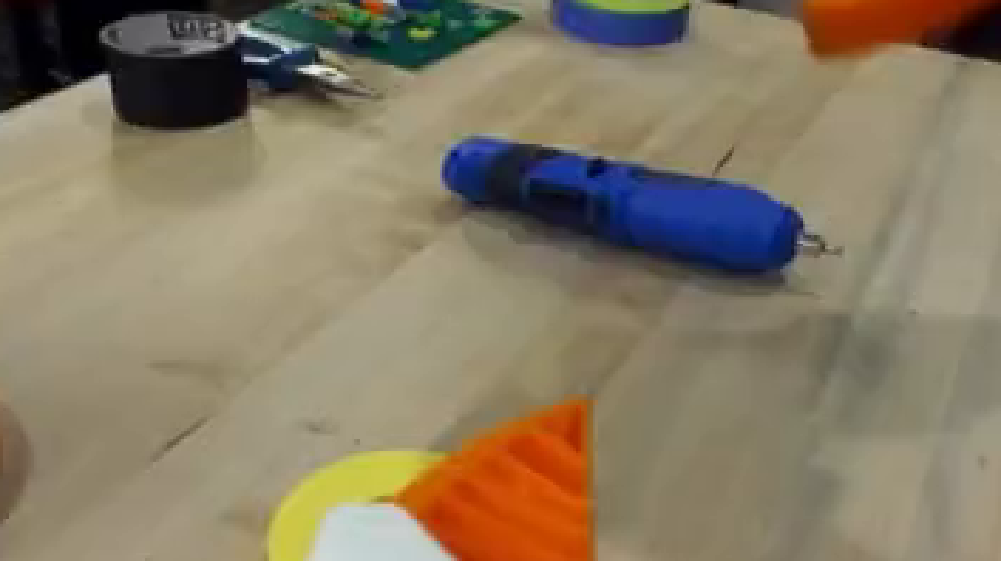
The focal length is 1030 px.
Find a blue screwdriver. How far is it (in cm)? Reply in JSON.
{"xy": [716, 225], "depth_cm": 54.3}
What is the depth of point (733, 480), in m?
0.430
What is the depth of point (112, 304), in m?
0.496
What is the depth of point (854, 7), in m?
0.194
